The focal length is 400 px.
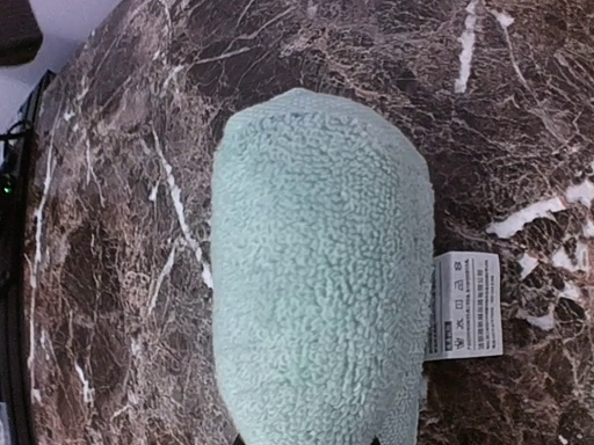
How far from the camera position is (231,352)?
7.8 centimetres

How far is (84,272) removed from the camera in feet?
0.73

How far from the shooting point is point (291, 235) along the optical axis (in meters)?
0.08

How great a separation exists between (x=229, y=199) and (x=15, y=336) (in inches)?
11.56

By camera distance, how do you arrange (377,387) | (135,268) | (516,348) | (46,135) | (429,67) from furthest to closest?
(46,135) > (135,268) > (429,67) > (516,348) > (377,387)

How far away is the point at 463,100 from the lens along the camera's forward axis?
5.14 inches

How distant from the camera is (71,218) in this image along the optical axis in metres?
0.25

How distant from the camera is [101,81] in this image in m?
0.31

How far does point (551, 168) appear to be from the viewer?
10.7cm

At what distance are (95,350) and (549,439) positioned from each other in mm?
215

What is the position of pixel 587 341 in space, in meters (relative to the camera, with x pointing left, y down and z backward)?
(-0.082, 0.032, -0.087)

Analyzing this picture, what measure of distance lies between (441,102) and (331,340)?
10.4 centimetres

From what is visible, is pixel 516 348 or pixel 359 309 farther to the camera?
pixel 516 348

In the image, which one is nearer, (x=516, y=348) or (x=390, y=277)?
(x=390, y=277)

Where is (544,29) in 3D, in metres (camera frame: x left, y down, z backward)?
(-0.095, -0.076, -0.121)

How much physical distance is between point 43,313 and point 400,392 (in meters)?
0.26

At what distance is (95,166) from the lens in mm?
256

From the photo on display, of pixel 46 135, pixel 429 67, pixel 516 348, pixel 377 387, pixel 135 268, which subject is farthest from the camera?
pixel 46 135

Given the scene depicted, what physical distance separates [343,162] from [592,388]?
93 mm

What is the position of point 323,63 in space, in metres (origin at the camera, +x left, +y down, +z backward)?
(-0.012, -0.073, -0.171)

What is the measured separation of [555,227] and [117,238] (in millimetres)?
211

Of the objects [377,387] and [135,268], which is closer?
[377,387]

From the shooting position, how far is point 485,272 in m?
0.11
